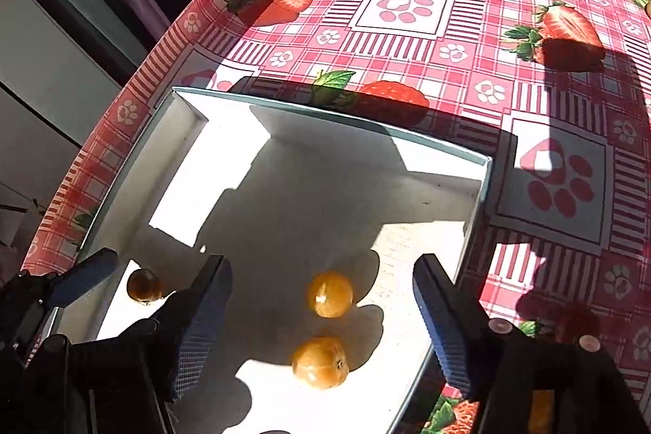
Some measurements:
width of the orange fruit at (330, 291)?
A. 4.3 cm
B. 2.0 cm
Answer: B
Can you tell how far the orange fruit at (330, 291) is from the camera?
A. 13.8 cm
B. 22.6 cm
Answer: A
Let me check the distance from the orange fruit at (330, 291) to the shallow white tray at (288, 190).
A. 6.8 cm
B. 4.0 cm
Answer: A
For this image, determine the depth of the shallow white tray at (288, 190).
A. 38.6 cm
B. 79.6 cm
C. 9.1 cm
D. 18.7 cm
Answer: D
